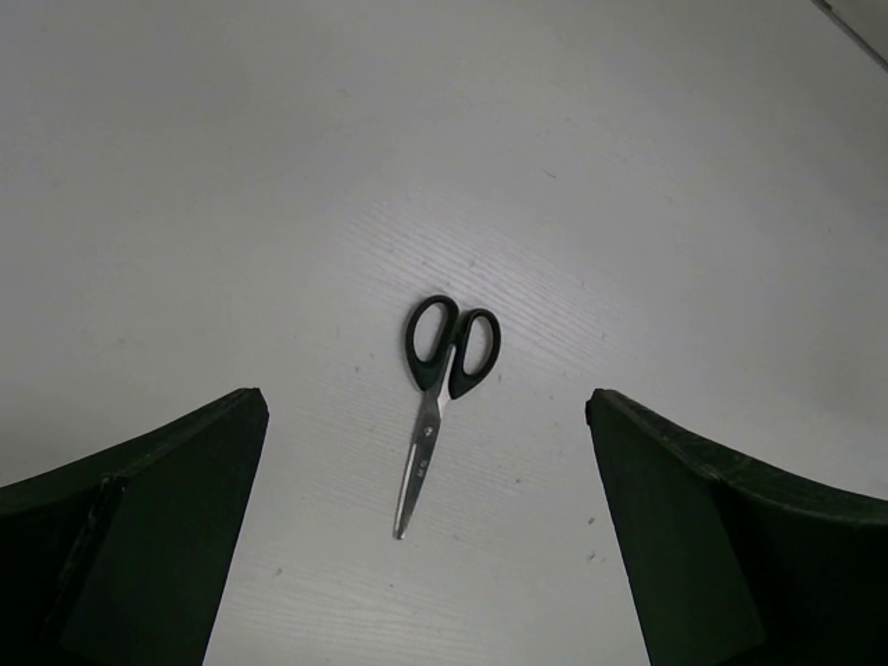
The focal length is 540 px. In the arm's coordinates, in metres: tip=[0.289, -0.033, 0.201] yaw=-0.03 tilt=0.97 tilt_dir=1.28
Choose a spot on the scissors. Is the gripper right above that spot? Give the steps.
Scissors: pixel (437, 396)
Going straight down, the gripper lands at: (326, 377)
Gap right in the picture: about 0.070 m
Gap up in the picture: about -0.013 m
Picture right, in the arm's axes = (cos(yaw), sin(yaw)) = (cos(-0.03), sin(-0.03)) = (1.000, -0.030)
Picture up, in the arm's axes = (-sin(yaw), cos(yaw)) = (0.030, 1.000)
Move = gap right * picture right + gap up * picture up = 0.070 * (1.000, -0.030) + (-0.013) * (0.030, 1.000) = (0.070, -0.015) m
Target = tip + move = (0.289, -0.033) + (0.070, -0.015) = (0.359, -0.048) m
Length of the move = sqrt(0.070^2 + (-0.015)^2) = 0.072 m
Lined up (within 0.02 m)? 0.072 >= 0.02, so no
